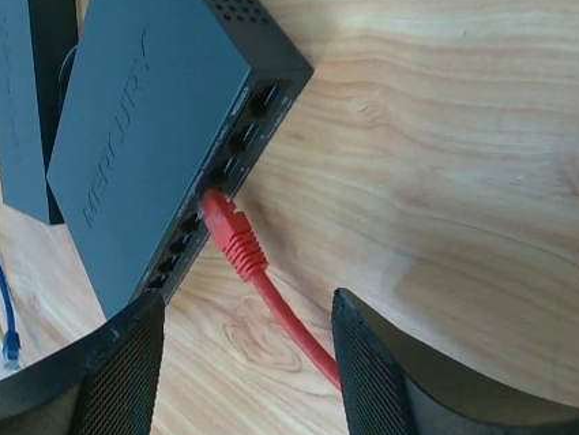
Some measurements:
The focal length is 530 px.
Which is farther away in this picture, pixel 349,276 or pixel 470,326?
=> Looks like pixel 349,276.
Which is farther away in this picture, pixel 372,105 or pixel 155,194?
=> Looks like pixel 155,194.
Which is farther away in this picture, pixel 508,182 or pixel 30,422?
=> Looks like pixel 508,182.
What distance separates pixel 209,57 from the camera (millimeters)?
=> The depth is 159 mm.
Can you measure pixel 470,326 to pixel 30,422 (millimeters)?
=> About 109 mm.
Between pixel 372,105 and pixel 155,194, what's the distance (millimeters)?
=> Approximately 90 mm.
